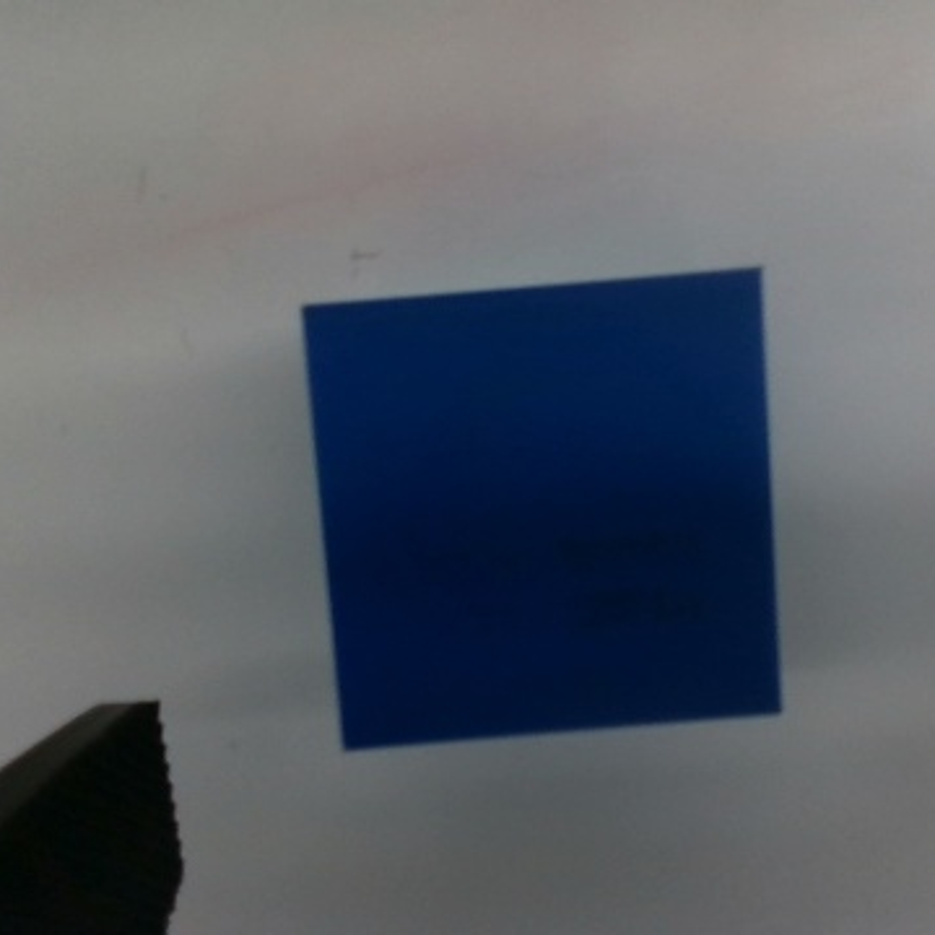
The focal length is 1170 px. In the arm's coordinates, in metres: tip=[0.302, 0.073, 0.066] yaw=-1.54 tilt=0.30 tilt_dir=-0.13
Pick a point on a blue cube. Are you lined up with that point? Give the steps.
Blue cube: at (546, 507)
Going straight down, the gripper lands at: (595, 747)
Gap right in the picture ≈ -0.005 m
Gap up in the picture ≈ 0.028 m
Picture right, in the arm's axes = (cos(yaw), sin(yaw)) = (cos(-1.54), sin(-1.54)) = (0.031, -1.000)
Picture up, in the arm's axes = (-sin(yaw), cos(yaw)) = (1.000, 0.031)
Move = gap right × picture right + gap up × picture up = -0.005 × (0.031, -1.000) + 0.028 × (1.000, 0.031) = (0.028, 0.006) m
New position = tip + move = (0.302, 0.073) + (0.028, 0.006) = (0.330, 0.079) m
Length of the move = √(0.028² + 0.006²) = 0.029 m
Lined up (within 0.02 m)? 0.029 ≥ 0.02, so no
